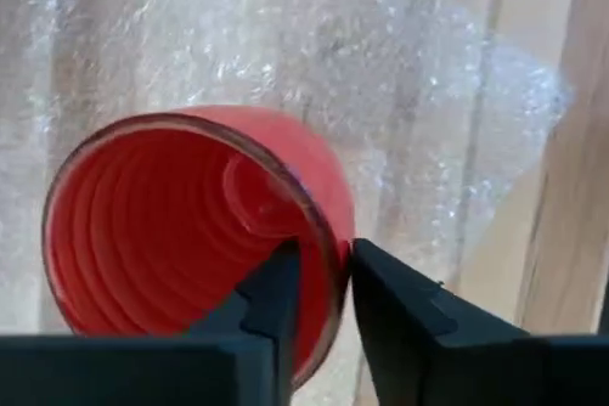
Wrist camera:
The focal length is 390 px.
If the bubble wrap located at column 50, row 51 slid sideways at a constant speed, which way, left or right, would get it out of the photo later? right
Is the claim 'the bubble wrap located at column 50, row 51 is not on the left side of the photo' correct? no
